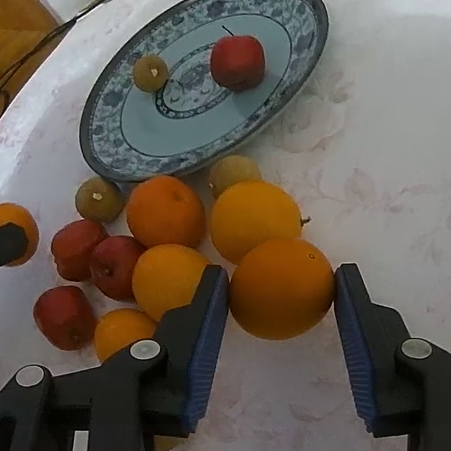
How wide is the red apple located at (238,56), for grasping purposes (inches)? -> Maybe 1.2 in.
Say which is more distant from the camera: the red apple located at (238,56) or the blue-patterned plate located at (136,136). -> The blue-patterned plate is deeper.
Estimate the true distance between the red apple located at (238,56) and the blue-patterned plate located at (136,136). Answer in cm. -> Approximately 8.6 cm.
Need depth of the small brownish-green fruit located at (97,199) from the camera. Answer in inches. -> Roughly 7.7 in.
